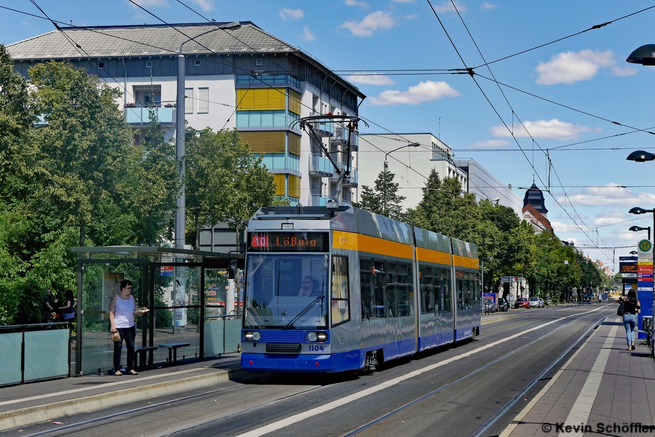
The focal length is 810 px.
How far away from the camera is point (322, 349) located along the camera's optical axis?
14.2 m

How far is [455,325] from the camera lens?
2452 centimetres

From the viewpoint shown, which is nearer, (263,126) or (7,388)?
(7,388)

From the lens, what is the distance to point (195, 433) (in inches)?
365

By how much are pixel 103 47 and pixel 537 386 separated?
154ft

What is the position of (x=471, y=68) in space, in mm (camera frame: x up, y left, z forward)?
(3864, -3707, 21031)

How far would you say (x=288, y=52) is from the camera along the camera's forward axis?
169 feet

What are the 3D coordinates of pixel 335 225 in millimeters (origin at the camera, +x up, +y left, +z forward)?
(-130, -147, 15016)

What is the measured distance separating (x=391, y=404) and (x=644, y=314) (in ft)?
81.9

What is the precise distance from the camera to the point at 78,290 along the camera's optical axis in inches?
566

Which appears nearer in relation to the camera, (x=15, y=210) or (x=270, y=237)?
(x=270, y=237)

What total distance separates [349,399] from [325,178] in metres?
47.8

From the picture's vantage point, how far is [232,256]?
15906 millimetres

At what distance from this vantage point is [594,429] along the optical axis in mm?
9391

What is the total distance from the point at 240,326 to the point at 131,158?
22.8 ft

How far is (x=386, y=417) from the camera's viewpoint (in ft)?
35.3

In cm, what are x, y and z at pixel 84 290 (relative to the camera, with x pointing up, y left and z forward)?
(-129, 434, 1452)

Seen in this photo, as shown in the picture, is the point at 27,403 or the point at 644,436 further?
the point at 27,403

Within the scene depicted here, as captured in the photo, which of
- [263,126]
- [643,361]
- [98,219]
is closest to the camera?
[643,361]

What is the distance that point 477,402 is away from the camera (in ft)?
40.4

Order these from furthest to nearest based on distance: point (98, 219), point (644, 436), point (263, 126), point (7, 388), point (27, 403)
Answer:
point (263, 126)
point (98, 219)
point (7, 388)
point (27, 403)
point (644, 436)

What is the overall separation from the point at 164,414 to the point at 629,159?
1346 centimetres

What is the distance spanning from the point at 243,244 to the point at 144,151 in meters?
13.1
